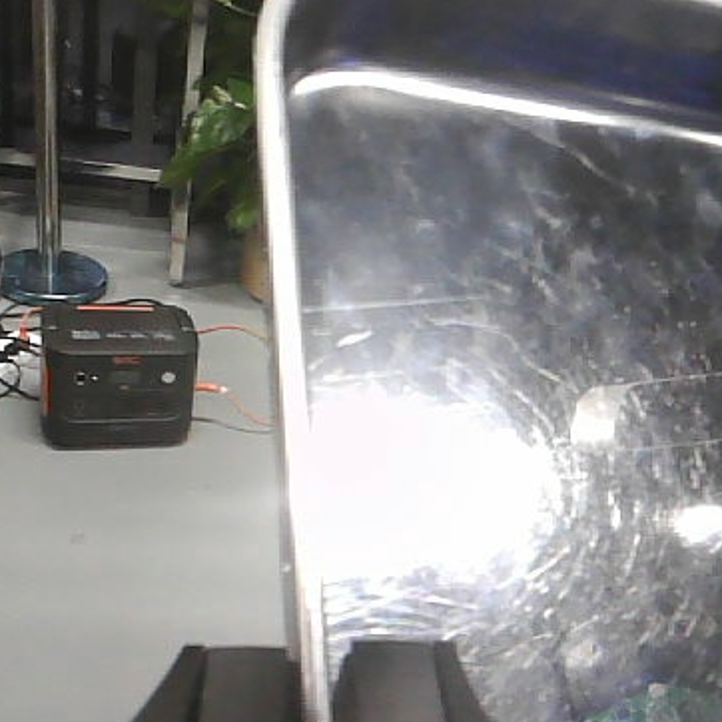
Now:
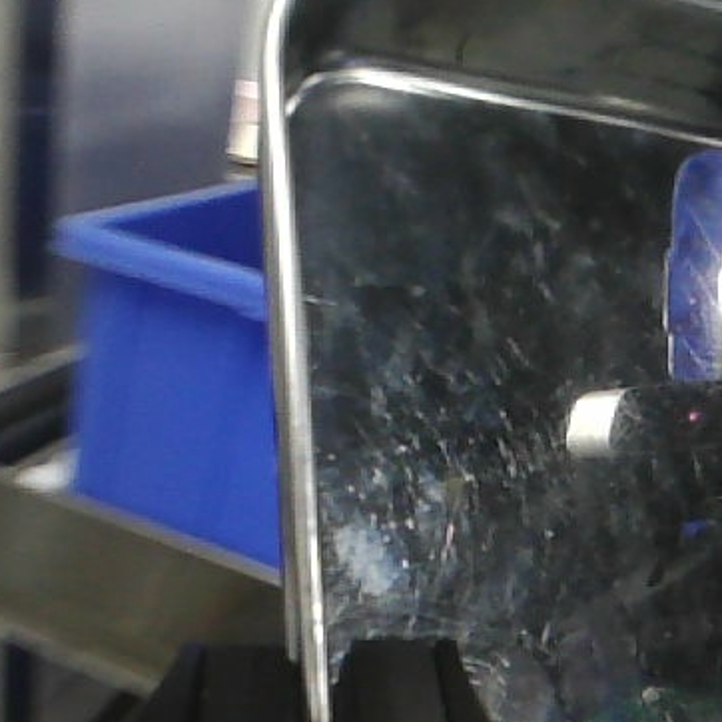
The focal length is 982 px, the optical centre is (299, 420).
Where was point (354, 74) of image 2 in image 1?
[353, 73]
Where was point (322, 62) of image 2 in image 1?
[321, 61]
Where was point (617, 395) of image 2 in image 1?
[619, 392]
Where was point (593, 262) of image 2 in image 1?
[594, 260]
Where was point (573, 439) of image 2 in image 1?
[576, 436]
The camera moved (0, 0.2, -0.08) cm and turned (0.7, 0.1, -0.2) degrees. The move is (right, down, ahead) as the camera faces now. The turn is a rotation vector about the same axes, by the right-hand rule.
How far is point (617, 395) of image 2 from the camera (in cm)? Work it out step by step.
Match in image 1: (619, 392)
Lens distortion: small
With the camera's turn undone = (619, 392) rotated by (-0.7, -0.1, 0.2) degrees = (617, 405)
Shift in y = 405 − 395 = 10 px
Pixels from centre = 405 − 420 = -15 px
Depth = (focal length × move down − pixels from centre × move ahead) ÷ shift = (982 × 0.2 − (-15) × (-0.08)) ÷ 10 = (196.4 − 1.2) ÷ 10 = 195.2 ÷ 10 = 19.5 cm
